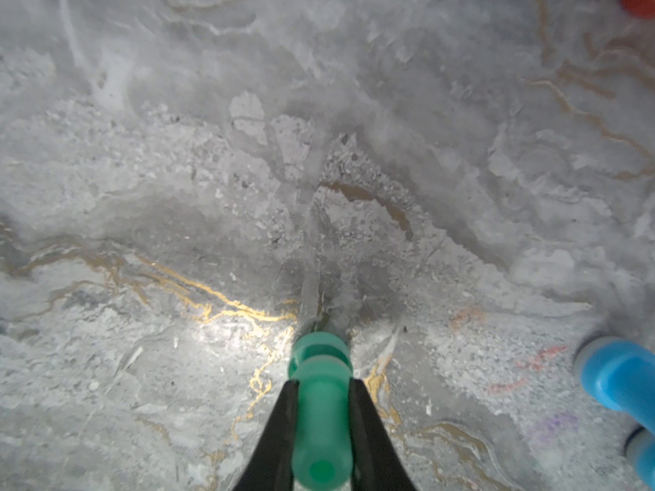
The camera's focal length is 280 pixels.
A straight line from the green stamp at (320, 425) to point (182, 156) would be 3.7 in long.
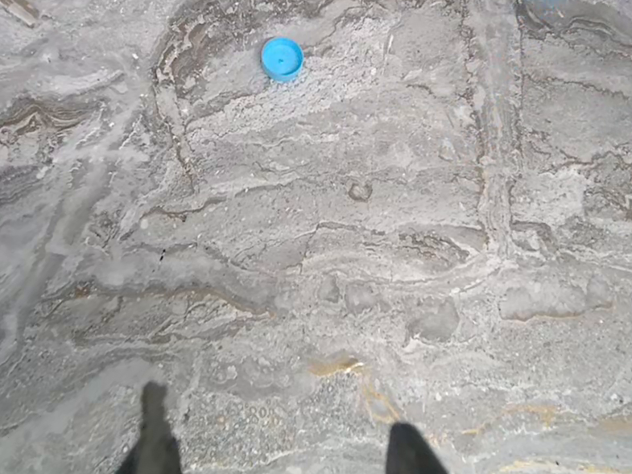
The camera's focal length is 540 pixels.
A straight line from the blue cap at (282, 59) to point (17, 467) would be 9.6 in long.
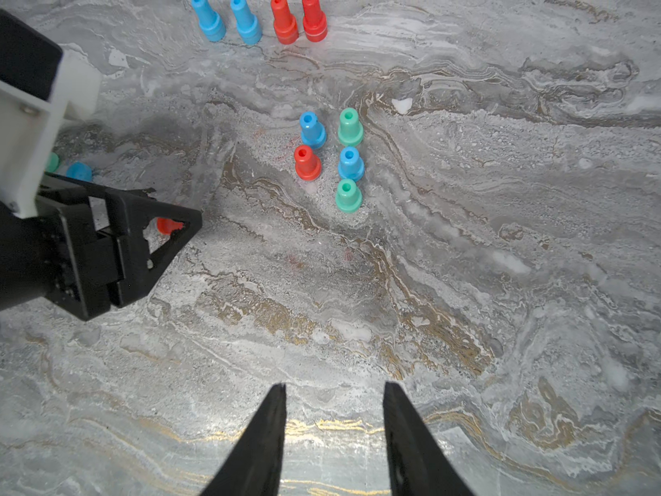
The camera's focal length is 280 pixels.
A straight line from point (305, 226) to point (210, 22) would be 9.8 in long.
